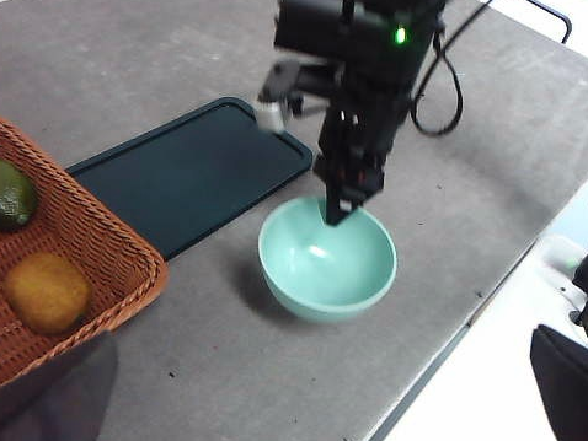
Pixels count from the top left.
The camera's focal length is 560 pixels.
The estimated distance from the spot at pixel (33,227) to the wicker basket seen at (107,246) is 99 mm.
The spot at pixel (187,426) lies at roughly 459 mm from the camera.
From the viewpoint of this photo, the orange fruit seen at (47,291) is 463 mm away.
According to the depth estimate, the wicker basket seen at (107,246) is 511 mm from the camera.
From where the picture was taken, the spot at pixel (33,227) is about 559 mm away.
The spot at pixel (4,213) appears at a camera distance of 520 mm.
